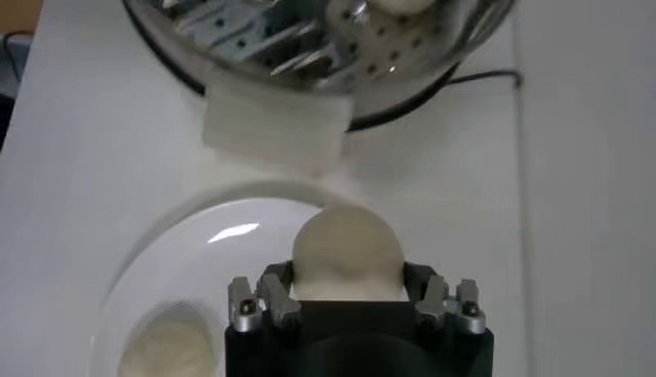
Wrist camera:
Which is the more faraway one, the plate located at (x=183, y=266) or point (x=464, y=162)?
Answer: Point (x=464, y=162), I'd say.
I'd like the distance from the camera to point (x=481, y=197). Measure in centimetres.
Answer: It's 44.5cm away.
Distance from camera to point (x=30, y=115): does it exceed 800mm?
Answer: No.
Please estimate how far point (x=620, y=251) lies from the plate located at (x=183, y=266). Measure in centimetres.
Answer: ~57.7cm
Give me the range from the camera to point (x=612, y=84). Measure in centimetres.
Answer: Somewhere near 52.4cm.
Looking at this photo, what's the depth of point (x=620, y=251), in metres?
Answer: 0.471m, roughly.
